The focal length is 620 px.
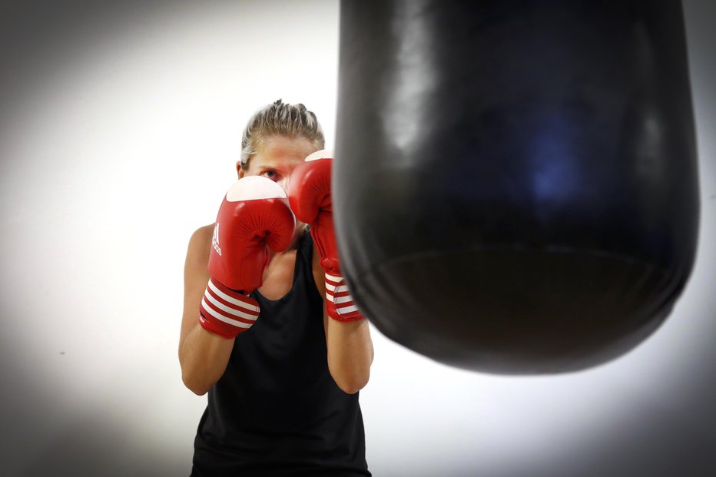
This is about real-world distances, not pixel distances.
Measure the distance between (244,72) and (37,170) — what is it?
919mm

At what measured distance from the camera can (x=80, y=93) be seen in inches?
98.9

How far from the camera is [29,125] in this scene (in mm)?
2508

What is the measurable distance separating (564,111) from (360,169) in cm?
21

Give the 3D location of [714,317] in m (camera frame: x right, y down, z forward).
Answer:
(1.37, 0.30, 2.40)

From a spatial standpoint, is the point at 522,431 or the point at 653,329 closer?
the point at 653,329

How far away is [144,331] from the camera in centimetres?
241

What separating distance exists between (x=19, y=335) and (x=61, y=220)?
0.48 meters

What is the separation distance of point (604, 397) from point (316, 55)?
1.78 metres

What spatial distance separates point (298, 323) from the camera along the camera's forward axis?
155cm

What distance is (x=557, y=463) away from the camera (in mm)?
2355

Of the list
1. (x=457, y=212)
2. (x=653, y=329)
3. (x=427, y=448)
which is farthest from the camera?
(x=427, y=448)

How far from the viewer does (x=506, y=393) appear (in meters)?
2.40

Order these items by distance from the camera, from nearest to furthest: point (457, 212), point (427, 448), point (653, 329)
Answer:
point (457, 212)
point (653, 329)
point (427, 448)

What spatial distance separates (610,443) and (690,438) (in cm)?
30

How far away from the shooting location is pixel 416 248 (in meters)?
0.61

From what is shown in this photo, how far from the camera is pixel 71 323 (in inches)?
96.2

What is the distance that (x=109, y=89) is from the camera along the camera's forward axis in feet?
8.27

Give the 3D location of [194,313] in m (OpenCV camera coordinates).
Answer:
(-0.40, 0.18, 1.54)

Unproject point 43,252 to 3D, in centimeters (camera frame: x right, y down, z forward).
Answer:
(-125, 6, 249)

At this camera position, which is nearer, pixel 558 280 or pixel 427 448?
pixel 558 280

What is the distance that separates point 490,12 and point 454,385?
1.96m
